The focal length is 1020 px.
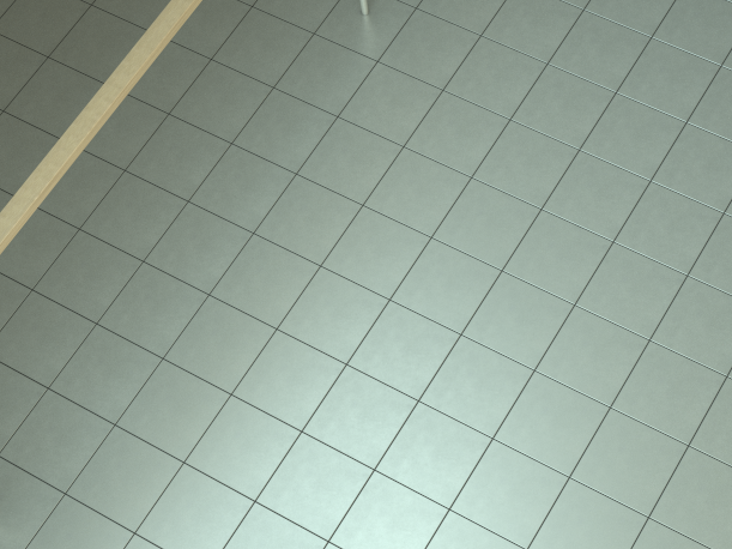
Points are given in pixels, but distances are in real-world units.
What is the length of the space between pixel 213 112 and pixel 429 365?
1.53m

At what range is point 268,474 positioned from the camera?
12.4 feet

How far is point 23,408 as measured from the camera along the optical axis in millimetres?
4076

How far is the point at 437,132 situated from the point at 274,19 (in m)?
0.94

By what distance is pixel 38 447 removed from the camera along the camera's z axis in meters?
3.97

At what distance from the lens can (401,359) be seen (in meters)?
3.99

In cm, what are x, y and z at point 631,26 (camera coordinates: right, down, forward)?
(114, -101, 474)

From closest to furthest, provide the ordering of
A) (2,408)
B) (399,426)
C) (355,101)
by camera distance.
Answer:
(399,426) < (2,408) < (355,101)

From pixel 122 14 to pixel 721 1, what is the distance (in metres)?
2.60

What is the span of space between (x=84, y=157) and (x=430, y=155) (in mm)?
1452

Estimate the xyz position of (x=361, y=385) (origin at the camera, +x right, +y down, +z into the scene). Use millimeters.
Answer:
(-22, 413, 3953)

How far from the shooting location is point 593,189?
4.32m

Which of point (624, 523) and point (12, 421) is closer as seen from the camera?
point (624, 523)

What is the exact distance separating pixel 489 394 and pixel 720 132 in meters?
1.51

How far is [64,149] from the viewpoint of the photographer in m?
3.57

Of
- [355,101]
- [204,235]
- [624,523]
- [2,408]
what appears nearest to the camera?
[624,523]

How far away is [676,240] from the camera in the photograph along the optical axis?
13.6ft

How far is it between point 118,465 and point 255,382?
1.99 feet

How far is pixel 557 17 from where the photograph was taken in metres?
4.82

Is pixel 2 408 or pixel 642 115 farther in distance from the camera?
pixel 642 115

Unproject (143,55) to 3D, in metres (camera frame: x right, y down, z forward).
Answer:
(-0.71, -0.67, 3.75)

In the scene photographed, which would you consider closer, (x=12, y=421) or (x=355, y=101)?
(x=12, y=421)

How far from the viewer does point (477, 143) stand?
14.8 ft
